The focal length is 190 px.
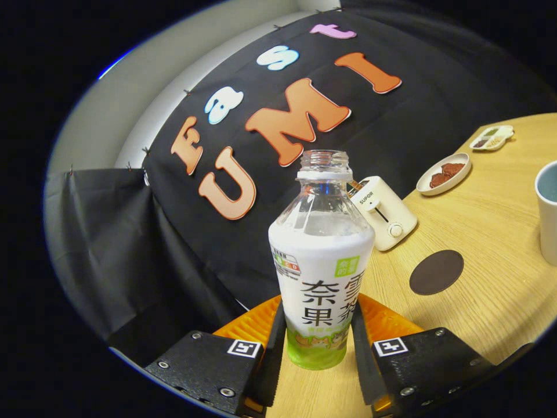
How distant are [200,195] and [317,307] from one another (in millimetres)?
944

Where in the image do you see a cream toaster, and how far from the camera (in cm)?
[383, 212], 34.8 cm

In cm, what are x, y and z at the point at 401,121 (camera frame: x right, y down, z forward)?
(42.5, -38.1, 51.8)

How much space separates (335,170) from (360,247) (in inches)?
1.77

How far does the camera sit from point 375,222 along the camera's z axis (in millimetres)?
362

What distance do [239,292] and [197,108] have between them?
1.189 meters

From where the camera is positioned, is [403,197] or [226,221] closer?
[403,197]

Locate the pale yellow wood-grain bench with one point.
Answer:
[500, 232]

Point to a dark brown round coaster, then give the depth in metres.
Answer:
(437, 272), 0.201 metres

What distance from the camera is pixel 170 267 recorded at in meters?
0.795

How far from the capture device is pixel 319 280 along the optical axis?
0.275 feet

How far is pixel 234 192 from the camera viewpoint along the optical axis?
2.723 ft

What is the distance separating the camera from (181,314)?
24.99 inches

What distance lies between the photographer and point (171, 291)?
0.696 meters

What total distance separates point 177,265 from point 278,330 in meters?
0.933

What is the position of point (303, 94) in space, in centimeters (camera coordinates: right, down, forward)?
(6.9, -52.6, 63.2)

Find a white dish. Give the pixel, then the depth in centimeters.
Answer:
(444, 173), 39.2 centimeters

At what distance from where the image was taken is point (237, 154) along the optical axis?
2.579 ft

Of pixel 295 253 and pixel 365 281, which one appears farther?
pixel 365 281

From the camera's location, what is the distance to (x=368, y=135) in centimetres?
57.5

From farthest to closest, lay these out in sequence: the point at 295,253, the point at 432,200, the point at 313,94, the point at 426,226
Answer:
the point at 313,94 → the point at 432,200 → the point at 426,226 → the point at 295,253

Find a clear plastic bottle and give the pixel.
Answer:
(320, 255)
